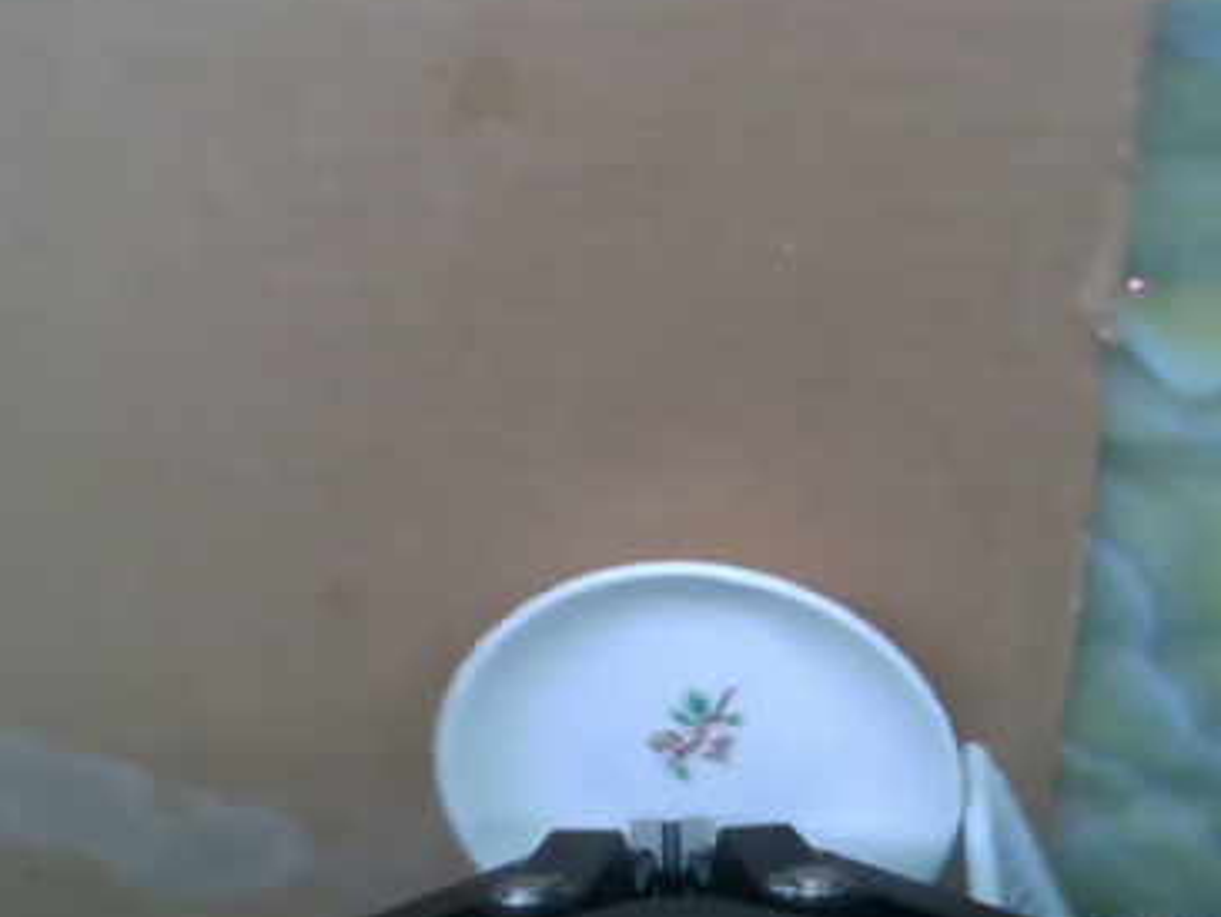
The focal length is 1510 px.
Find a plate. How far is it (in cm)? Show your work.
Location: (684, 691)
Edge pixels: (443, 712), (948, 724)
Size in pixels = sqrt((948 - 443)^2 + (724 - 712)^2) = 505 px
True size ≈ 9.6 cm
Distance from the camera = focal length * true size / size in pixels = 1510 * 9.6 / 505 = 28.7 cm
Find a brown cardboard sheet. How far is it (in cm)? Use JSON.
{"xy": [349, 232], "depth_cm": 26.2}
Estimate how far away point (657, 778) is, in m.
0.31
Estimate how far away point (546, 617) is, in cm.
28.2
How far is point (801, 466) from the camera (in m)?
0.28
